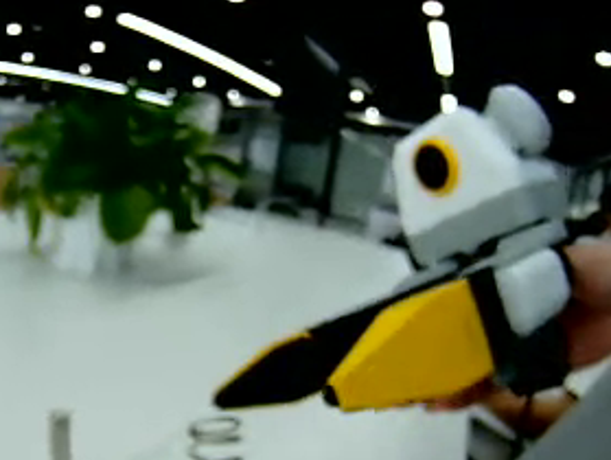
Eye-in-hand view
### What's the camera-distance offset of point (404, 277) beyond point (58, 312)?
about 28.2 inches

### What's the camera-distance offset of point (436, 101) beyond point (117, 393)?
about 209.4 inches

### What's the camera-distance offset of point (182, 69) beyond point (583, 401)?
about 214.1 inches

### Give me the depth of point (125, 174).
about 23.1 inches

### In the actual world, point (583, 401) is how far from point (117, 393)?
about 13.8 inches

